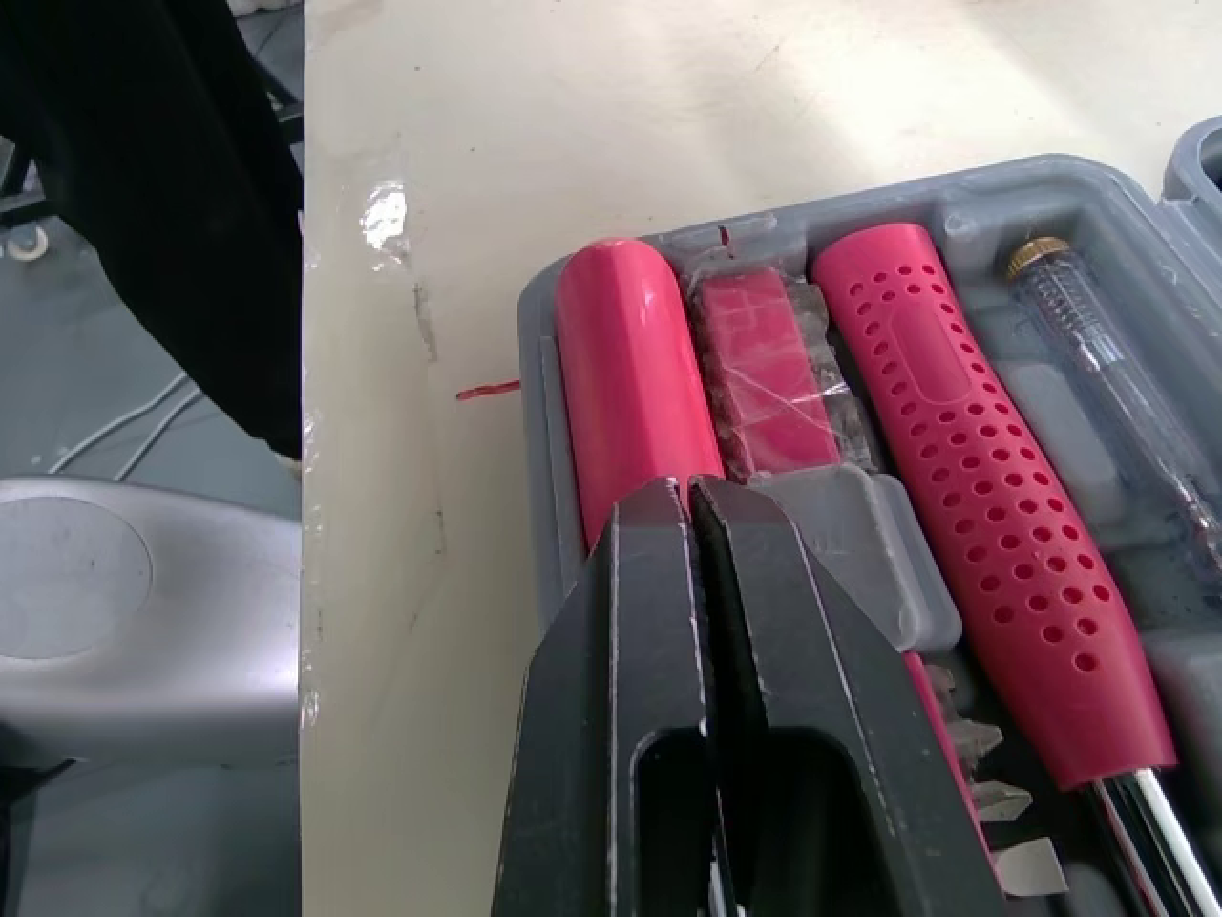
Edge to edge, the dotted pink grip @ (993, 516) spans 0.8 in.
The longest visible dimension of the dotted pink grip @ (993, 516) is 3.8 in.
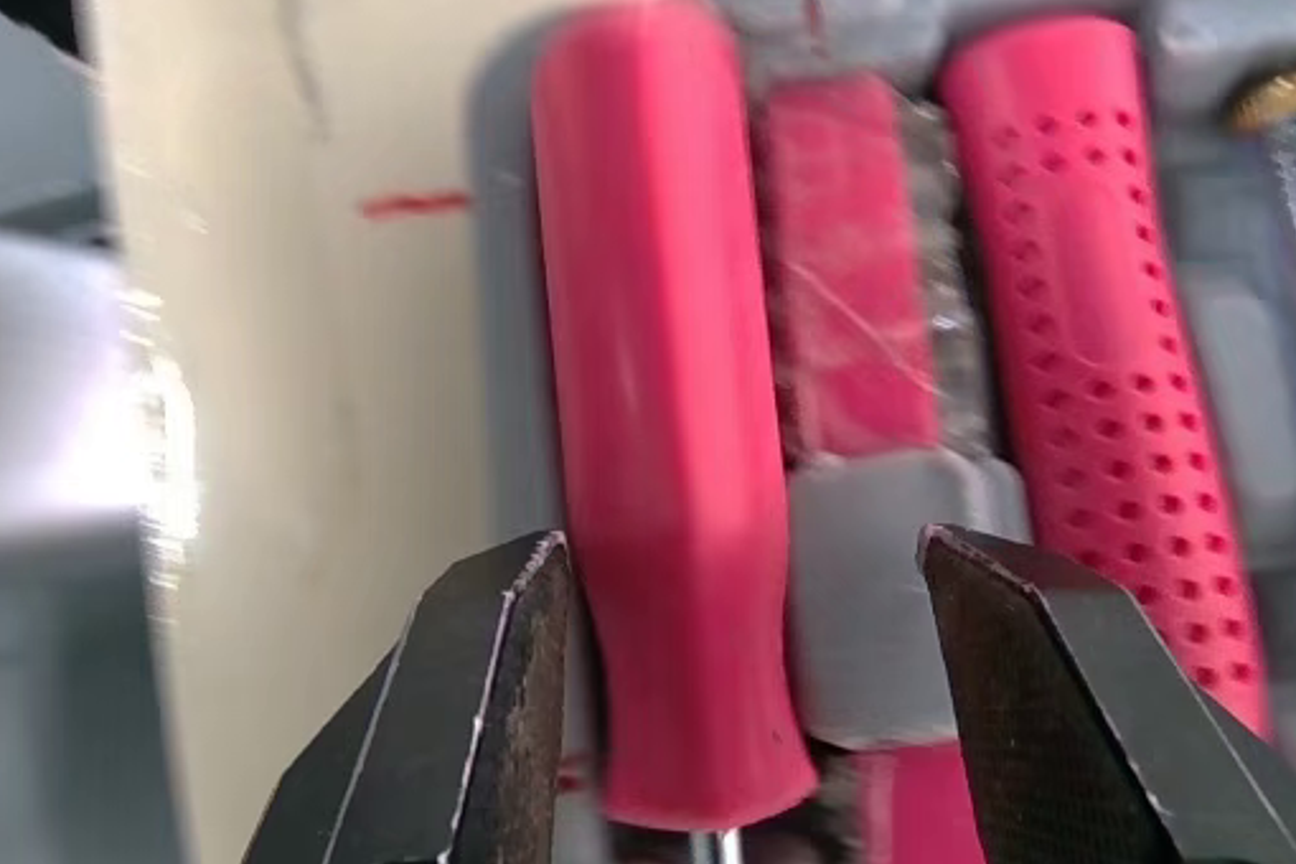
Edge to edge, the smooth red plastic screwdriver handle @ (661, 402) spans 0.9 in.
The longest visible dimension of the smooth red plastic screwdriver handle @ (661, 402) is 3.3 in.
